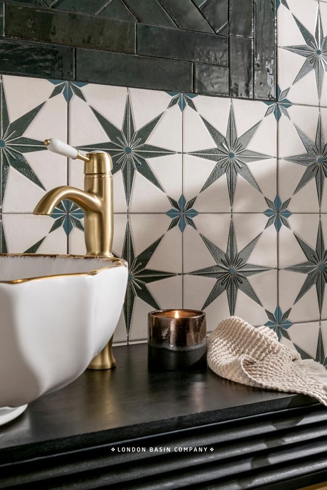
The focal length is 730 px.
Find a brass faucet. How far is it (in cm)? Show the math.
Pixel: (91, 212)
Opposite edges: (74, 148), (111, 367)
Apparent span = √((111 − 74)² + (367 − 148)²) = 222 px
True span ≈ 32.3 cm
Distance = focal length × true span ÷ apparent span = 730 × 32.3 ÷ 222 = 106.2 cm
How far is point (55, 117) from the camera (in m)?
1.155
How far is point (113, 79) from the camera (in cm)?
118.5
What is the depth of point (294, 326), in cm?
134.7
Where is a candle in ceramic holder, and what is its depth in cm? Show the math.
Pixel: (176, 340)
Opposite edges: (173, 370), (180, 310)
Apparent span = √((180 − 173)² + (370 − 310)²) = 60 px
True span ≈ 8.6 cm
Distance = focal length × true span ÷ apparent span = 730 × 8.6 ÷ 60 = 104.6 cm
